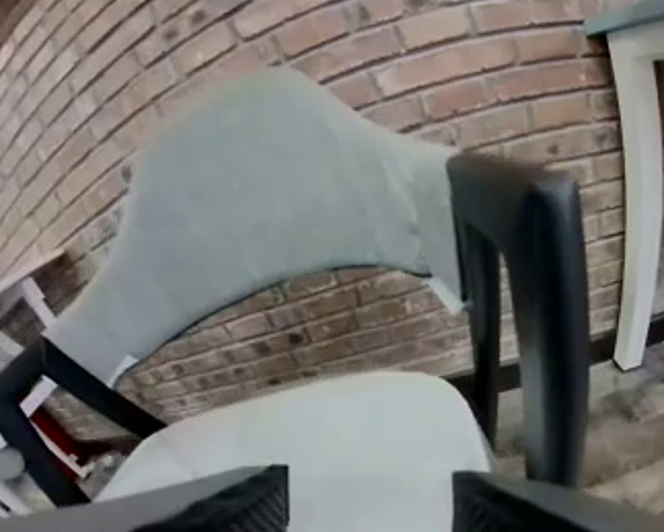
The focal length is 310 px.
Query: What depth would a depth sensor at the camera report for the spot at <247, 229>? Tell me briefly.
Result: 39.9 centimetres or so.
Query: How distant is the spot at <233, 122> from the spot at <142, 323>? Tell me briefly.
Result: approx 28.5 centimetres
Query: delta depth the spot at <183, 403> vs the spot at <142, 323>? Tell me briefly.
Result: by 46.6 centimetres
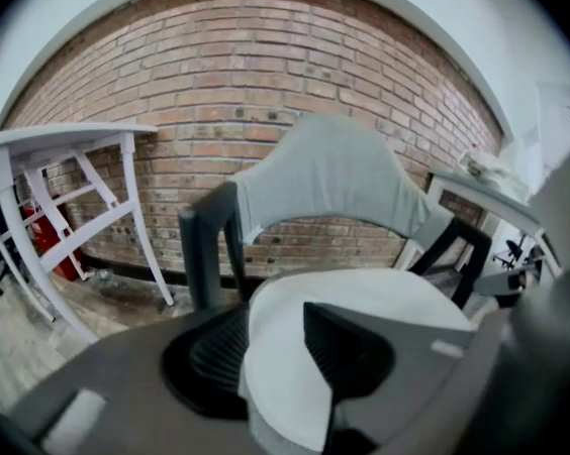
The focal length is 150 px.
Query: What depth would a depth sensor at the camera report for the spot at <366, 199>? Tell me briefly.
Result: 38.6 centimetres or so.
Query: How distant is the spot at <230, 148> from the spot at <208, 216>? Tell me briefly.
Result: approx 45.6 centimetres
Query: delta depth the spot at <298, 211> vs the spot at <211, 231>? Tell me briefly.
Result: by 24.2 centimetres
